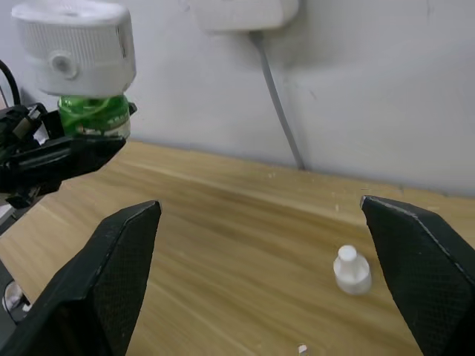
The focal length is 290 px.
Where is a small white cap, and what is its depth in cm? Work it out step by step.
Location: (350, 265)
Edge pixels: (335, 273), (368, 266)
Apparent span = √((368 - 335)² + (273 - 266)²) = 34 px
Actual span ≈ 2.6 cm
Depth = focal length · actual span / apparent span = 290 · 2.6 / 34 = 22.2 cm
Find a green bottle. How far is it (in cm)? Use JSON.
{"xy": [84, 115], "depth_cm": 18.2}
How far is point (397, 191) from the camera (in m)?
0.281
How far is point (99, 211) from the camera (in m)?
0.457
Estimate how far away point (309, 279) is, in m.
0.251
